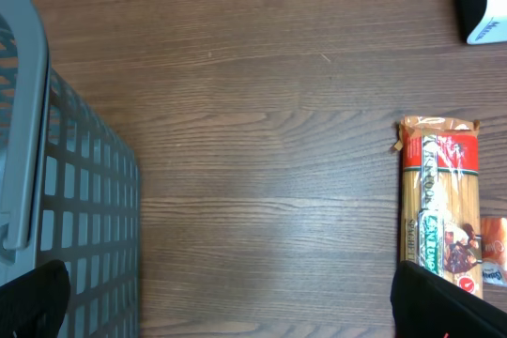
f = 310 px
The distance from the fingertips to the grey slatted basket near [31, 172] is 12.2 cm.
